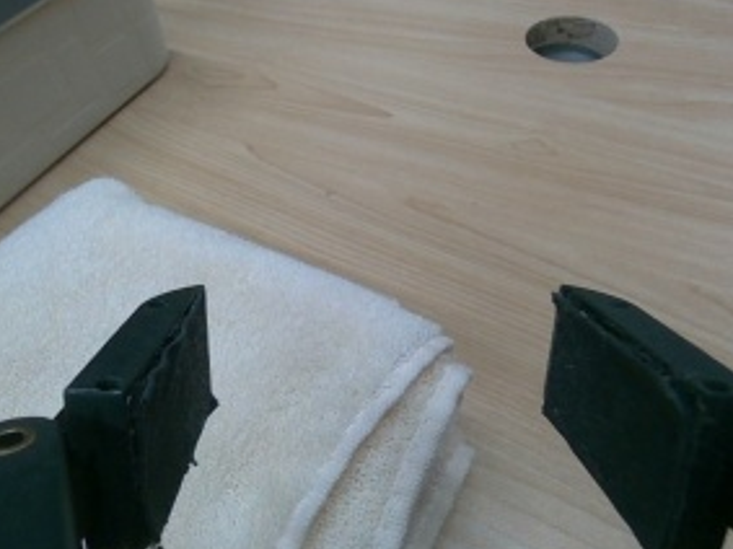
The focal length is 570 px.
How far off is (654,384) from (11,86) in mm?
279

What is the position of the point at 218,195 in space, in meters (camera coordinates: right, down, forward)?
(-0.070, -0.037, 0.263)

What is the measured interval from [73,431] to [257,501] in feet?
0.251

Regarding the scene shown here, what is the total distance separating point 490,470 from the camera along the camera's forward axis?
0.176 metres

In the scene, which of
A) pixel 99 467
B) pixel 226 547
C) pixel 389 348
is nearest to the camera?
pixel 99 467

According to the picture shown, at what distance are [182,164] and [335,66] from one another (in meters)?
0.109

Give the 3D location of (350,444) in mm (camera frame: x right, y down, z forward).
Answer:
(-4, 40, 133)

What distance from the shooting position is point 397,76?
1.031 feet

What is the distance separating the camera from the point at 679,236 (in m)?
0.231

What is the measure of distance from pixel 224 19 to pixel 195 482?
1.082 ft

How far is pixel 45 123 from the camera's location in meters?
0.268

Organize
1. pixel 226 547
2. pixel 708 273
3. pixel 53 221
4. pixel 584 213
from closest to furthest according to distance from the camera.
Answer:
pixel 226 547
pixel 53 221
pixel 708 273
pixel 584 213

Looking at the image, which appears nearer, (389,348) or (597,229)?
(389,348)

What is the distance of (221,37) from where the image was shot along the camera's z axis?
356 millimetres

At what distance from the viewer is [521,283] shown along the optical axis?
0.221 meters

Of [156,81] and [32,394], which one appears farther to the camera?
[156,81]

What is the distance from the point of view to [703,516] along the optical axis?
70mm

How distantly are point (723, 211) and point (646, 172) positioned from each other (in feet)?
0.113

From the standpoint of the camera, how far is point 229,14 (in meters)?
0.375

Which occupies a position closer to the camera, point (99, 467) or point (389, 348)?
point (99, 467)

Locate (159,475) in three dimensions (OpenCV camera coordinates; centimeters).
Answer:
(-2.7, 2.6, 7.0)

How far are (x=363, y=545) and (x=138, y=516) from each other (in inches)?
2.84

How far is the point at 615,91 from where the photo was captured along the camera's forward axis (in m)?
0.293
